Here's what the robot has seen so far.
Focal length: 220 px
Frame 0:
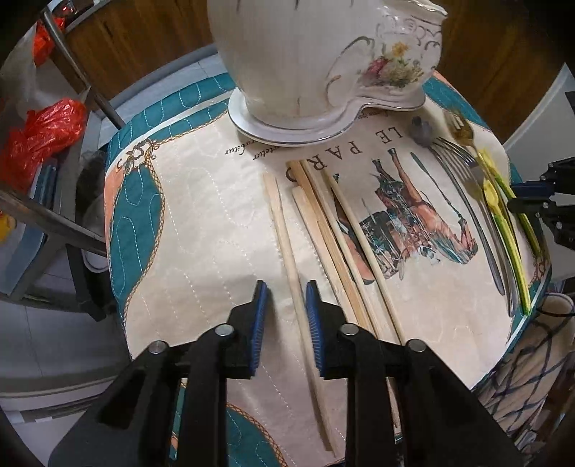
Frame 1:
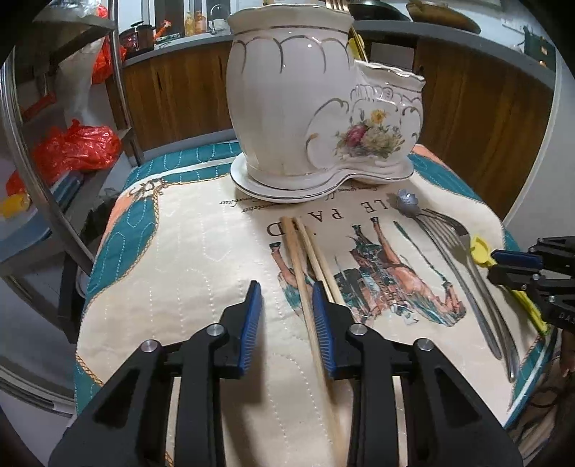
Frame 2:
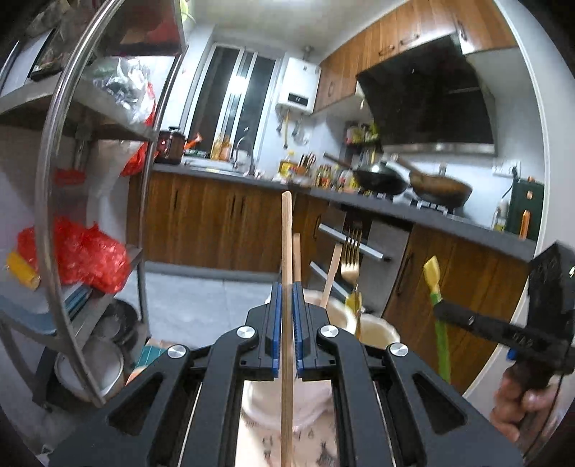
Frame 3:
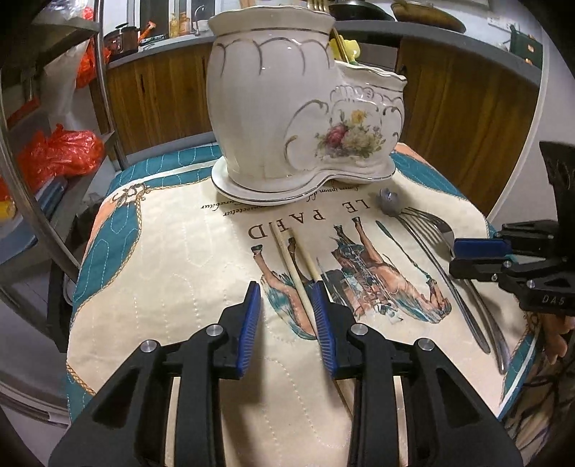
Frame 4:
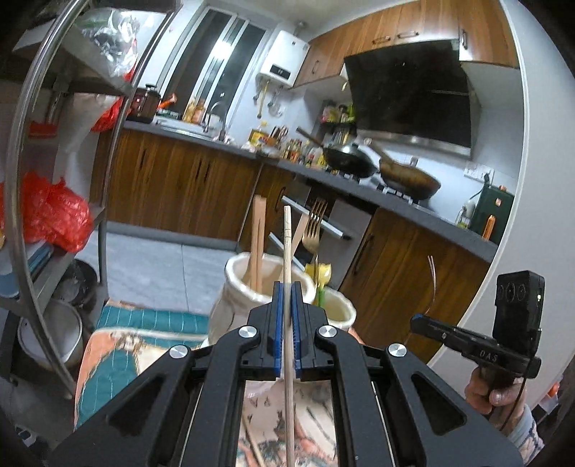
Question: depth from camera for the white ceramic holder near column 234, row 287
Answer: about 16.7 centimetres

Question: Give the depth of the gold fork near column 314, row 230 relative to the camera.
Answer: about 28.4 centimetres

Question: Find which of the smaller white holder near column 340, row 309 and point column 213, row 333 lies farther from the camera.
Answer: the smaller white holder near column 340, row 309

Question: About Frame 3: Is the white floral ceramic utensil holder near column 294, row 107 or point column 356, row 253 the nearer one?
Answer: the white floral ceramic utensil holder near column 294, row 107

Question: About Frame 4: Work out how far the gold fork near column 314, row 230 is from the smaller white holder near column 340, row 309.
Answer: about 10.8 centimetres

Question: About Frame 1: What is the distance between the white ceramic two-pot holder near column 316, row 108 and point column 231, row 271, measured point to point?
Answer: about 11.2 centimetres

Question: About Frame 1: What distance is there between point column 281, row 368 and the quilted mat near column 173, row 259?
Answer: about 10.3 centimetres

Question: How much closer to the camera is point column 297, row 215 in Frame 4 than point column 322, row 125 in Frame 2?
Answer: 80.9 centimetres

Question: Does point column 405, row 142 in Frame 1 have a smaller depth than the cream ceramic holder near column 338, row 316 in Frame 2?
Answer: yes

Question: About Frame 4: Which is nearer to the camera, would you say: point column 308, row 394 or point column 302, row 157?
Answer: point column 308, row 394

